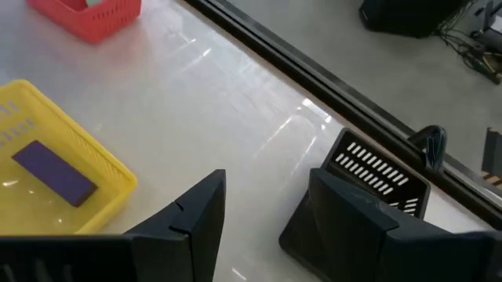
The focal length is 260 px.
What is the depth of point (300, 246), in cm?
26.2
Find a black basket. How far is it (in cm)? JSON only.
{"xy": [356, 161], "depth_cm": 30.5}
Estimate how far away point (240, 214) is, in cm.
29.1
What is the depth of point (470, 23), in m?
2.879
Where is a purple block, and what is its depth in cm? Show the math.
Position in the image: (60, 176)
Opposite edges: (24, 148), (87, 197)
Size in pixels = sqrt((87 - 24)^2 + (197 - 148)^2) = 80 px
Real size: about 7.7 cm
Depth = focal length * real size / size in pixels = 260 * 7.7 / 80 = 25.0 cm
